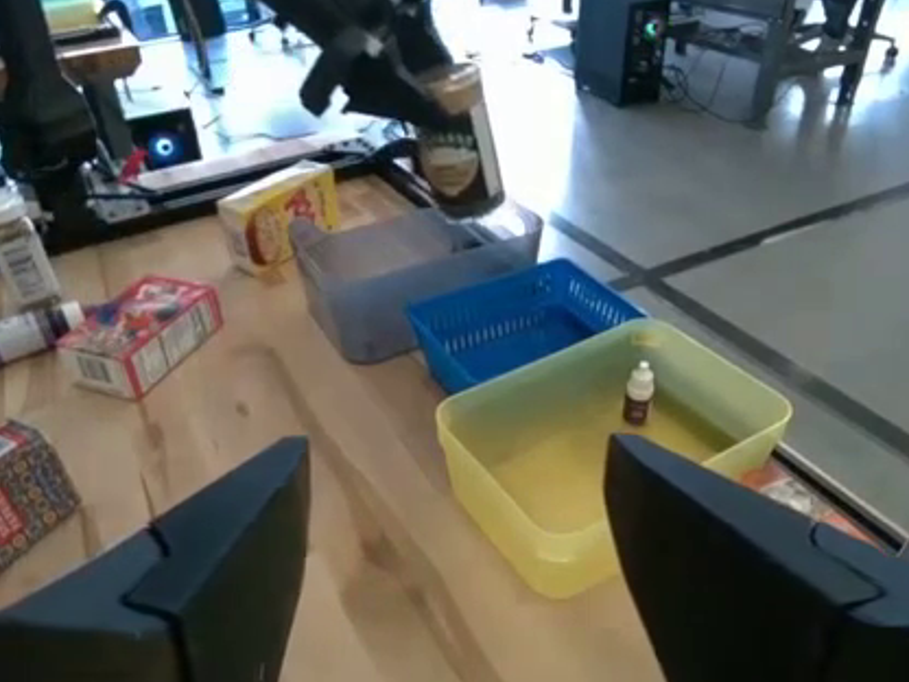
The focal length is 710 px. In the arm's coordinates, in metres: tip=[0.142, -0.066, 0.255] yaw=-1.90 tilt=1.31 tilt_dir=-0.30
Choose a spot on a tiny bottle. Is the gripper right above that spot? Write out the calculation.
Tiny bottle: at (641, 392)
Going straight down, the gripper lands: below the image
Offset right in the image: about 0.125 m
Offset up in the image: about 0.302 m
Image right, in the arm's axes = (cos(yaw), sin(yaw)) = (cos(-1.90), sin(-1.90)) = (-0.323, -0.946)
Image up, in the arm's axes = (-sin(yaw), cos(yaw)) = (0.946, -0.323)
Move = offset right * image right + offset up * image up = 0.125 * (-0.323, -0.946) + 0.302 * (0.946, -0.323) = (0.245, -0.216) m
New position = tip + move = (0.142, -0.066) + (0.245, -0.216) = (0.387, -0.282) m
Distance to move = sqrt(0.245^2 + (-0.216)^2) = 0.327 m
Lined up (within 0.02 m)? 0.327 >= 0.02, so no
